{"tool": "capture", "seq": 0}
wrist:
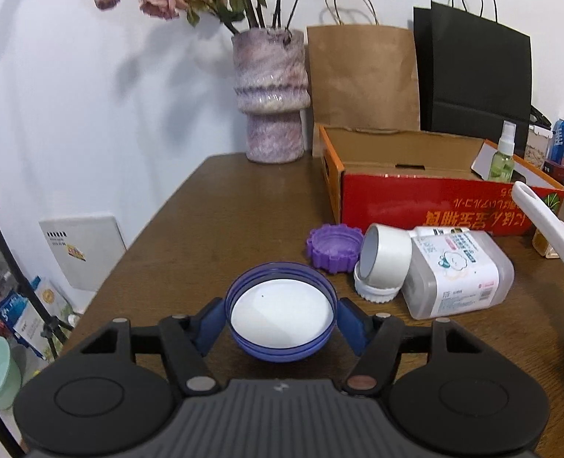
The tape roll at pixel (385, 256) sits 175 mm from the camera.
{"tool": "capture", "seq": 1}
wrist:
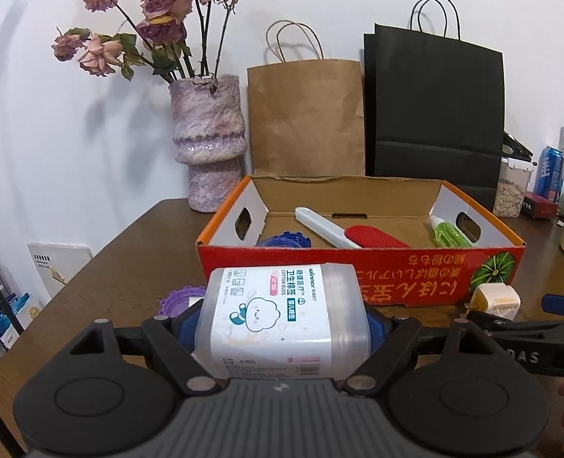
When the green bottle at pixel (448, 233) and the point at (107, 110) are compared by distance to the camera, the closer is the green bottle at pixel (448, 233).
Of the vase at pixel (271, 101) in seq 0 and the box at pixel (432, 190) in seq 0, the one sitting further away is the vase.
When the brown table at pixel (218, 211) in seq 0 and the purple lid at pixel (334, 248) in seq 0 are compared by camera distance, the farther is the brown table.
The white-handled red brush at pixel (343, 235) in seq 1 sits 334 mm from the camera.
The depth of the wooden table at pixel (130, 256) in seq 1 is 363 mm.
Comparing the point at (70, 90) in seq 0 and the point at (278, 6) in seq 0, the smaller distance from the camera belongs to the point at (278, 6) in seq 0.
